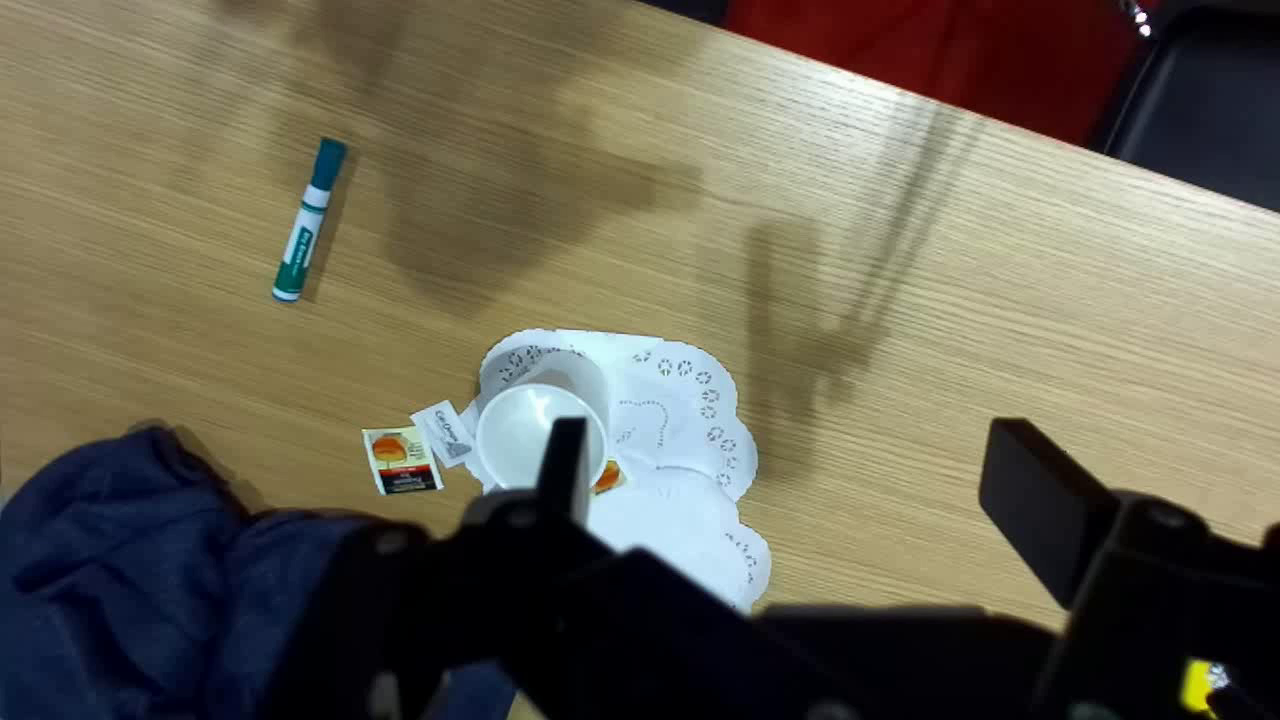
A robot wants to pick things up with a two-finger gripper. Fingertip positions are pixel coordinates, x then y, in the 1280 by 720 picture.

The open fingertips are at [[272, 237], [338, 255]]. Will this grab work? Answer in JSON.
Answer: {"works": true}

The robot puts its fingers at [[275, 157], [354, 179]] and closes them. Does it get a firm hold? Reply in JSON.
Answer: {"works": false, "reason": "off_balance"}

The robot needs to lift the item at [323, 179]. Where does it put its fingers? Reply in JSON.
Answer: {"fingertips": [[290, 213], [335, 233]]}

